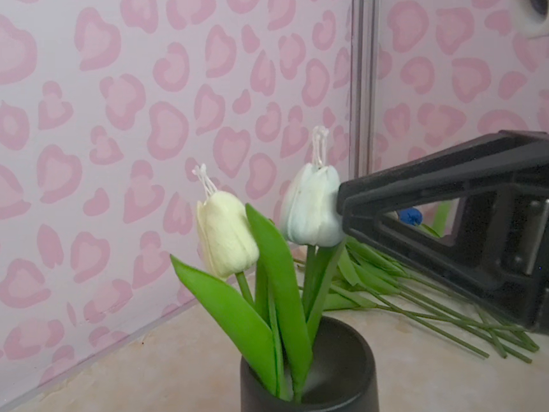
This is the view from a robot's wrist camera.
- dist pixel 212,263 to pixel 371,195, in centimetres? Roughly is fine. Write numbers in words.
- Eight centimetres
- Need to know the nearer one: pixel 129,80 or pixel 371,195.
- Pixel 371,195
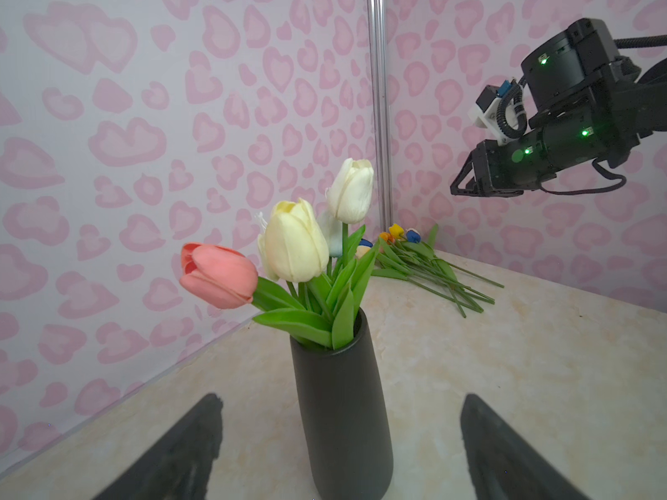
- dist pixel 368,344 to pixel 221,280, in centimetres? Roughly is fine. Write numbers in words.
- Fourteen centimetres
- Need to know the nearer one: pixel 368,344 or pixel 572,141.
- Pixel 368,344
